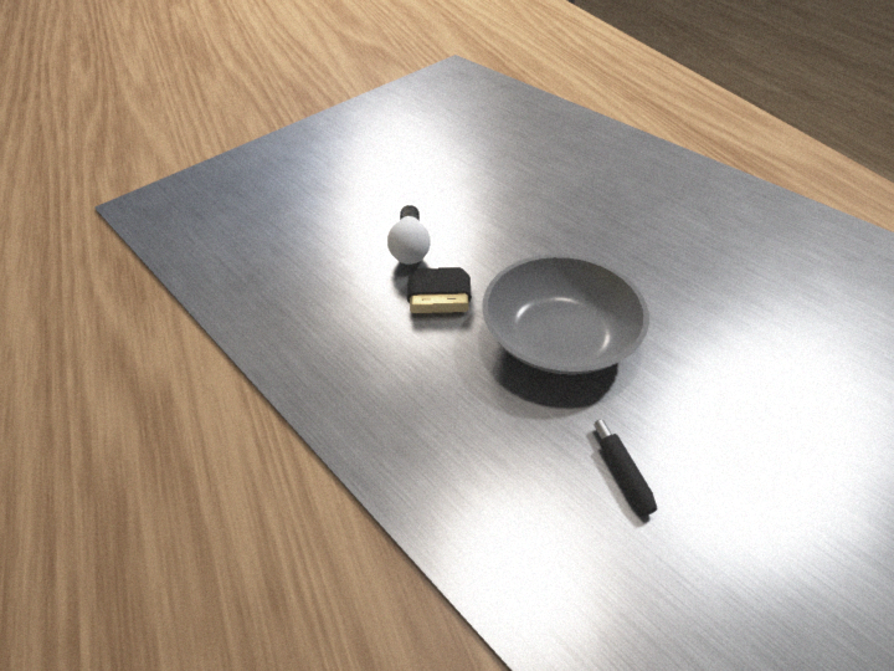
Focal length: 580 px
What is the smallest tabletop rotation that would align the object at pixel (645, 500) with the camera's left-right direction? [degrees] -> 72°
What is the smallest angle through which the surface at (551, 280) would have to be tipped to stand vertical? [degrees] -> 43°
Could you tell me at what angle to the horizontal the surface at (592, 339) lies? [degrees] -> 0°
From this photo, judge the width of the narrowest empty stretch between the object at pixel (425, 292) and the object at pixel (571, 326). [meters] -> 0.016m
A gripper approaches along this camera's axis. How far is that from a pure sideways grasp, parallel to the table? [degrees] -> 48°
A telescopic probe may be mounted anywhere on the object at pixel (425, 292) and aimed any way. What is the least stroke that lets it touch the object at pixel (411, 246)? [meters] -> 0.008m
